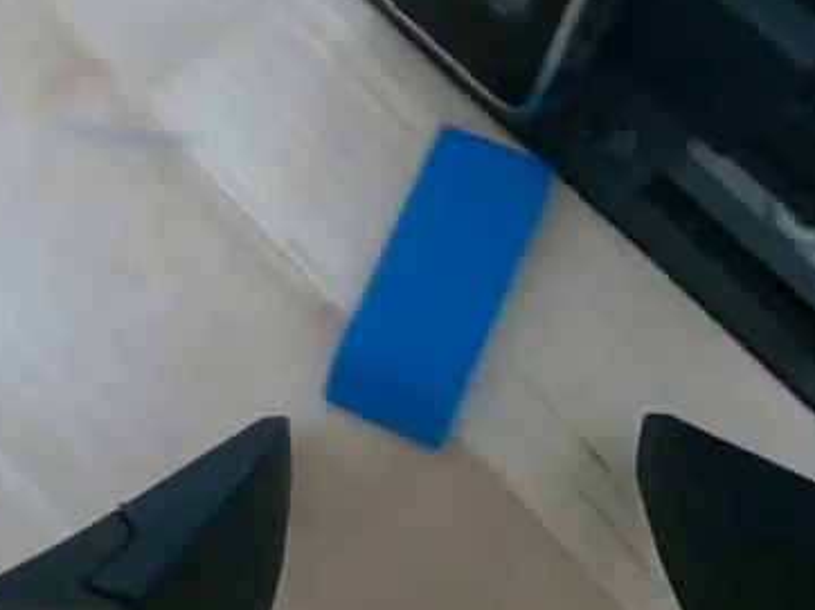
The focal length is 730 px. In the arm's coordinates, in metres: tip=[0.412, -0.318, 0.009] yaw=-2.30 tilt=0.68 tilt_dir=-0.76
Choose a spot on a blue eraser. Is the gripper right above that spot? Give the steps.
Blue eraser: pixel (440, 284)
Spot straight below the gripper: (469, 456)
Error right in the image ≈ -0.004 m
Error up in the image ≈ 0.027 m
Image right, in the arm's axes = (cos(yaw), sin(yaw)) = (cos(-2.30), sin(-2.30)) = (-0.666, -0.746)
Image up, in the arm's axes = (-sin(yaw), cos(yaw)) = (0.746, -0.666)
Move = error right × image right + error up × image up = -0.004 × (-0.666, -0.746) + 0.027 × (0.746, -0.666) = (0.023, -0.015) m
New position = tip + move = (0.412, -0.318) + (0.023, -0.015) = (0.435, -0.333) m
Length of the move = √(0.023² + (-0.015)²) = 0.027 m
Lined up (within 0.02 m)? 0.027 ≥ 0.02, so no
